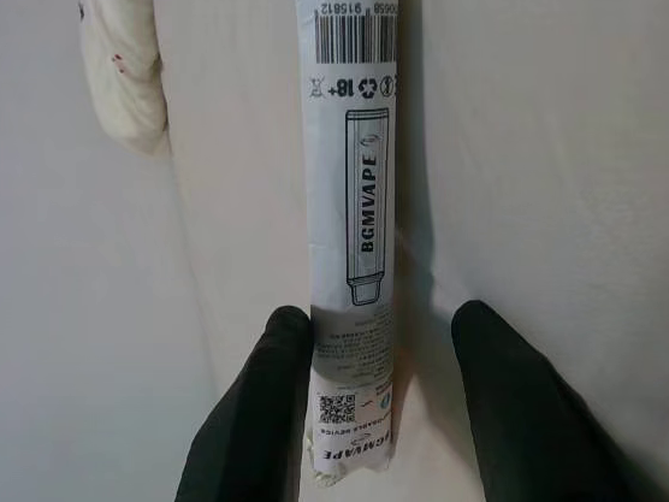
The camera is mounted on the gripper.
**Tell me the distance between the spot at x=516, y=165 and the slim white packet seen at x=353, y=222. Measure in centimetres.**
3.3 centimeters

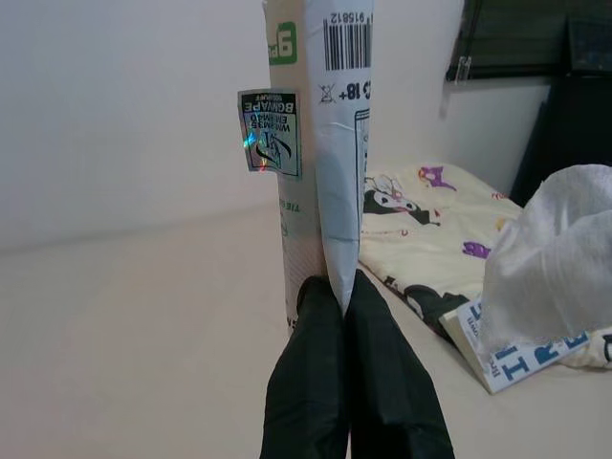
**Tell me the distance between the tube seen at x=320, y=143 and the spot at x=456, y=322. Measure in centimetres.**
62.4 centimeters

